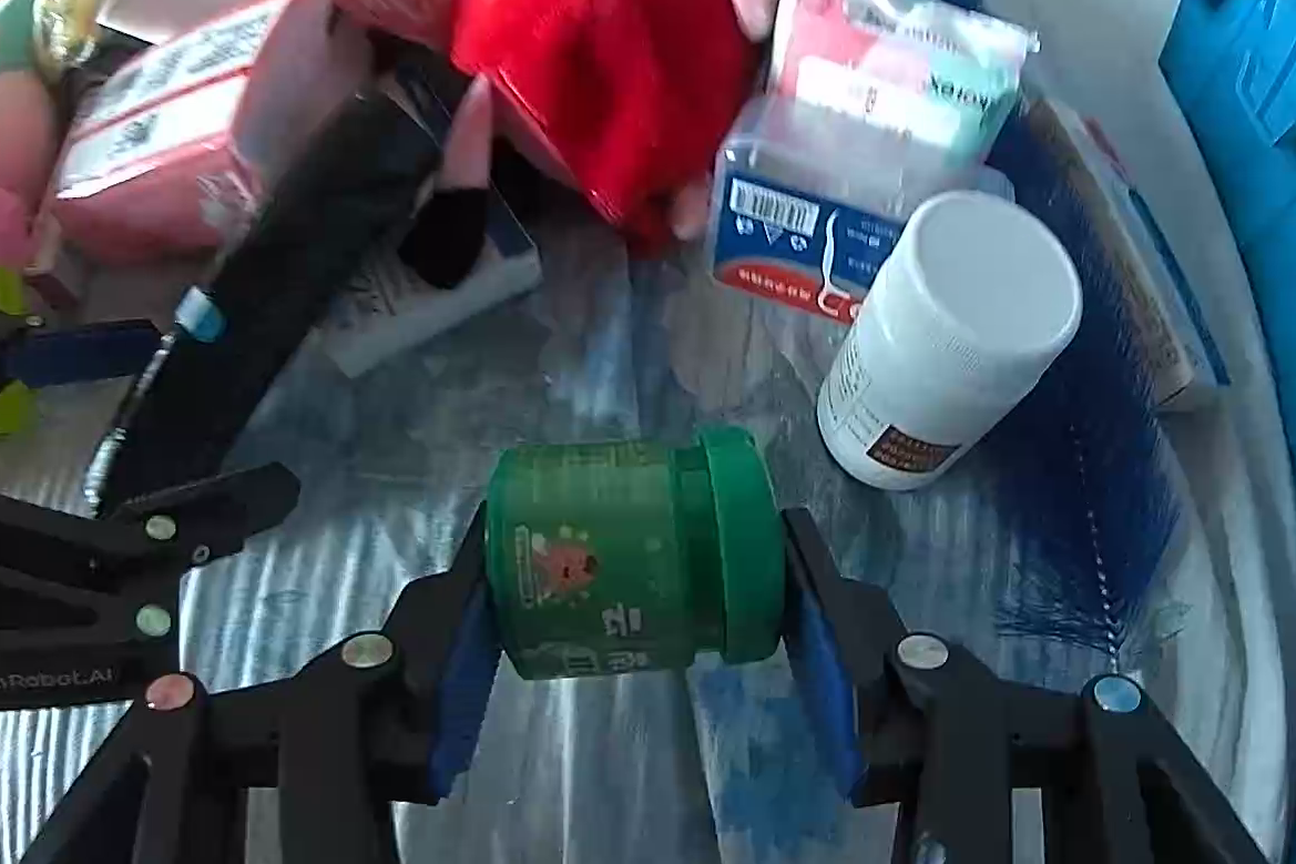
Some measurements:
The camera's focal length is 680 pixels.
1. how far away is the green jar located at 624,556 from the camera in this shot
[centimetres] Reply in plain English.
Approximately 9.2 cm.
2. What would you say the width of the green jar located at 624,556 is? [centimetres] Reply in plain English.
The green jar located at 624,556: about 4.2 cm.
